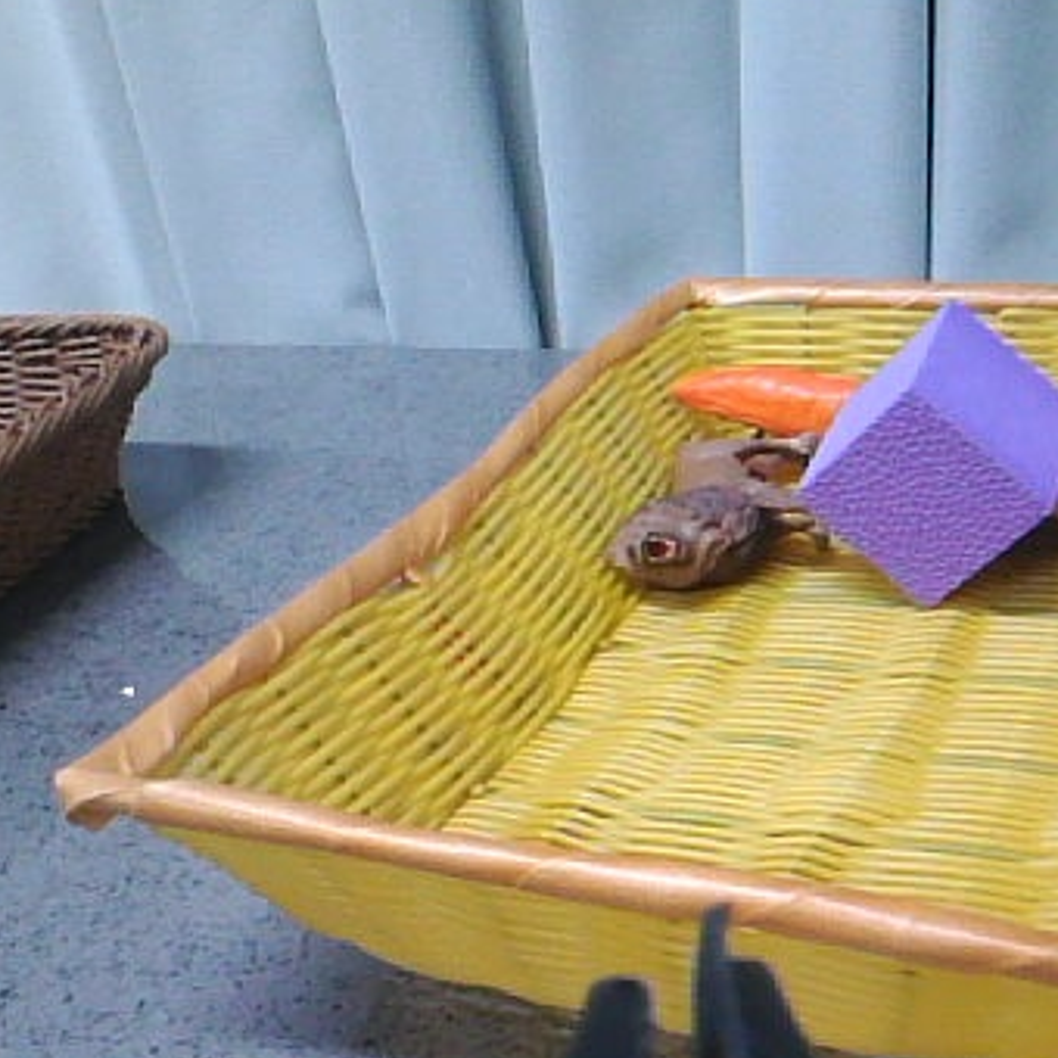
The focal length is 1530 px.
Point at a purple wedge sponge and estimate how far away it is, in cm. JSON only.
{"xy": [947, 455], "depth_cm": 46.4}
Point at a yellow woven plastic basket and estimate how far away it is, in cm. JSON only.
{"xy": [496, 760], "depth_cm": 43.7}
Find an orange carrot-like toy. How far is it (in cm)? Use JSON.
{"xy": [779, 396], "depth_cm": 56.2}
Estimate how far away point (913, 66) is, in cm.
66.4
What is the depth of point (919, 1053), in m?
0.32
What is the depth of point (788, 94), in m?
0.68
